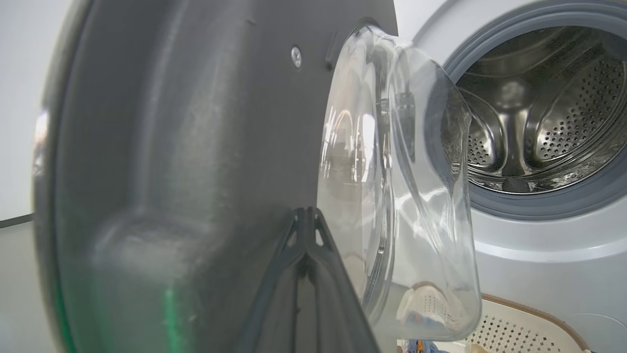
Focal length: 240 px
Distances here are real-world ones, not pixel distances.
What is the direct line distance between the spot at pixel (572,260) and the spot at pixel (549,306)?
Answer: 121 mm
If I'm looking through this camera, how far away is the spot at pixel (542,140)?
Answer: 594 mm
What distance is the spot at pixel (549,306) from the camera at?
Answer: 432 mm
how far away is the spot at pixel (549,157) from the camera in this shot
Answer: 596 mm
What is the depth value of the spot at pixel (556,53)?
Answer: 494 mm
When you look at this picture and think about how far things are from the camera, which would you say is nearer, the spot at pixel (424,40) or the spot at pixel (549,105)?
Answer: The spot at pixel (424,40)
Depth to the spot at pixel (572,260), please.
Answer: 379 mm
